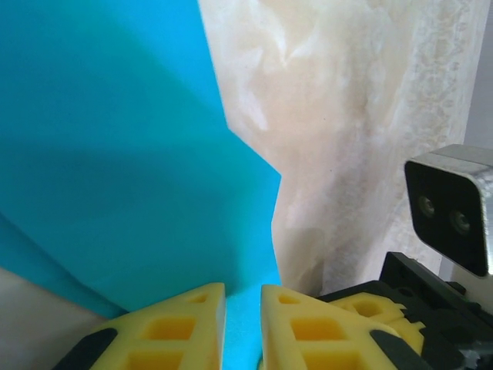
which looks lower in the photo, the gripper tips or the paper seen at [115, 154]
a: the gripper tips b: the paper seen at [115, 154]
a: the gripper tips

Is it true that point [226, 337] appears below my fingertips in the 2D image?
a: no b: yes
b: yes

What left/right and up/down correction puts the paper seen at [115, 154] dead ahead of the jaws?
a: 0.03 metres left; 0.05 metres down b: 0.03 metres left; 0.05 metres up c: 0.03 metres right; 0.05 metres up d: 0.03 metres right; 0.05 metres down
b: 0.03 metres left; 0.05 metres up

